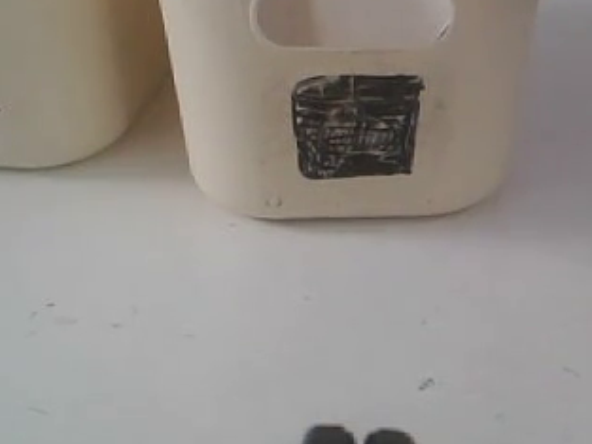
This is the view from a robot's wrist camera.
[request] Could you estimate how far the spot at pixel [356, 359] is from the camera? Tell me briefly.
[reply] That's 36.0cm.
[request] If you measured straight from the spot at pixel [356, 359] to the square bin at pixel [350, 93] with a ruler, what would you get? Tell me briefly.
[reply] Somewhere around 11.4cm.
[request] what depth is the spot at pixel [78, 388] at
Tell me briefly.
[reply] Estimated at 35.9cm.
[request] What's the distance from my viewpoint to the spot at pixel [487, 55]? Tell me briefly.
[reply] Approximately 38.7cm.
[request] Taking 84cm as the threshold, is the square bin at pixel [350, 93] beyond it from the camera?
[reply] No.
[request] How far does the camera sit from the spot at pixel [87, 371]? Tell me briefly.
[reply] Its depth is about 36.6cm.
